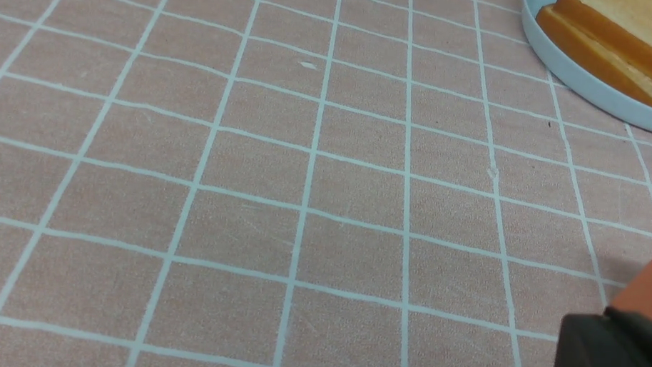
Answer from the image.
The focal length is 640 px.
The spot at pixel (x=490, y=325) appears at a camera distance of 248 millimeters.
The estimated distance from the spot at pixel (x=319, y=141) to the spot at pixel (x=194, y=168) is 62 millimeters.
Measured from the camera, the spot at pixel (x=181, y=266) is 230 millimeters away.
